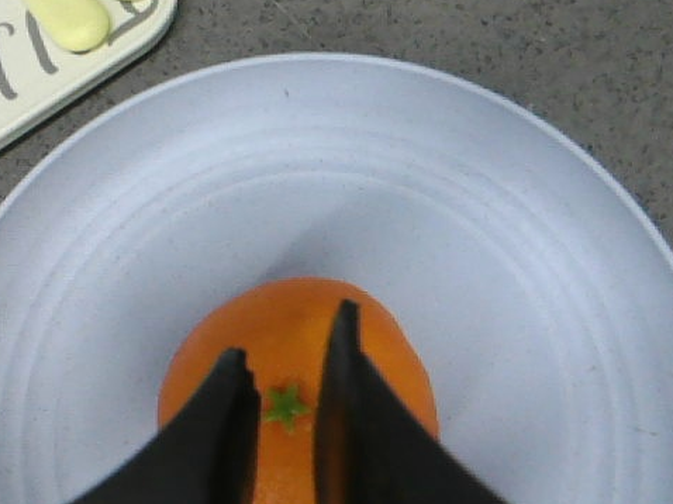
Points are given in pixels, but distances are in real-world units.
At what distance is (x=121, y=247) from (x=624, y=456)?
0.169 m

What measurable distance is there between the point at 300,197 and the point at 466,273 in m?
0.061

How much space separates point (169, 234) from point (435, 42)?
0.405 ft

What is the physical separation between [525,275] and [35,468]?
0.165 meters

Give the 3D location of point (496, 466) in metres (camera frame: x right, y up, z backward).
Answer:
(0.050, -0.067, -0.220)

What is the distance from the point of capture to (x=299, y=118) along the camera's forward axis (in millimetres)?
232

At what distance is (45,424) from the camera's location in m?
0.209

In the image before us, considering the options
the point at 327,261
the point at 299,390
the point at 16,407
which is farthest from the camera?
the point at 327,261

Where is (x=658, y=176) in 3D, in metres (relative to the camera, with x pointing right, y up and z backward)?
(0.114, 0.027, -0.252)

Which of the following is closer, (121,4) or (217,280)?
(217,280)

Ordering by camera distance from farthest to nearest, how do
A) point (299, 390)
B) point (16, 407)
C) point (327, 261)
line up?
point (327, 261), point (16, 407), point (299, 390)

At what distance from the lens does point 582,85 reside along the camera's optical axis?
0.261 meters

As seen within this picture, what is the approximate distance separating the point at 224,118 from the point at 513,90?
10.8cm

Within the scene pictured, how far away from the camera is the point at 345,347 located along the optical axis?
11.9cm

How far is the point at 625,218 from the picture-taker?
21.6 centimetres

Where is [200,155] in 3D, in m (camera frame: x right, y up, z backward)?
(-0.046, 0.033, -0.230)

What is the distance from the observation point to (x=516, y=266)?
0.762ft

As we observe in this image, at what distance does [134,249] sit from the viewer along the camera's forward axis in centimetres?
22.5

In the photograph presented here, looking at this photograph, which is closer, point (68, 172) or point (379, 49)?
point (68, 172)

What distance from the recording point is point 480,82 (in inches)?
10.20

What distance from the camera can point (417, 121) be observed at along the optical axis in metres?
0.231

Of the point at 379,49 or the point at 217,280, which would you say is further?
the point at 379,49

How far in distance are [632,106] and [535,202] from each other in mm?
65
